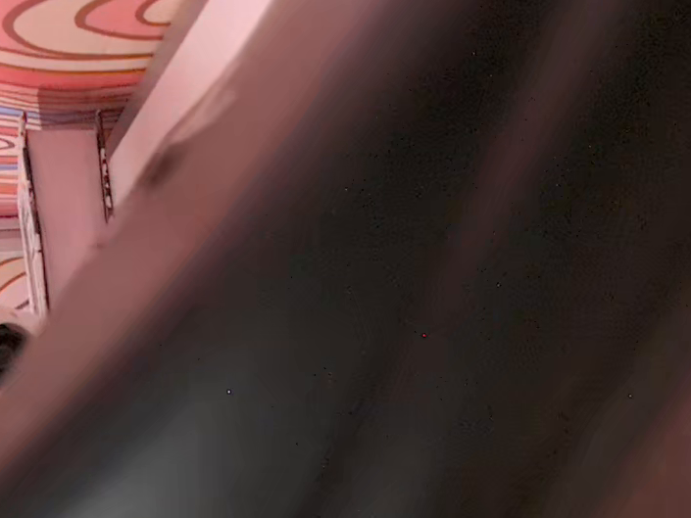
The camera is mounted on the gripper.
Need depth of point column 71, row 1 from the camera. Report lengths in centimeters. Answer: 27.3
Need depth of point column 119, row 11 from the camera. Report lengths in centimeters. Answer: 28.5
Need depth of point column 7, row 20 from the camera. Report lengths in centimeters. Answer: 28.5
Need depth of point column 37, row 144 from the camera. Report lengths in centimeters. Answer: 35.2
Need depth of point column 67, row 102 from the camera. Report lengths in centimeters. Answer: 37.6
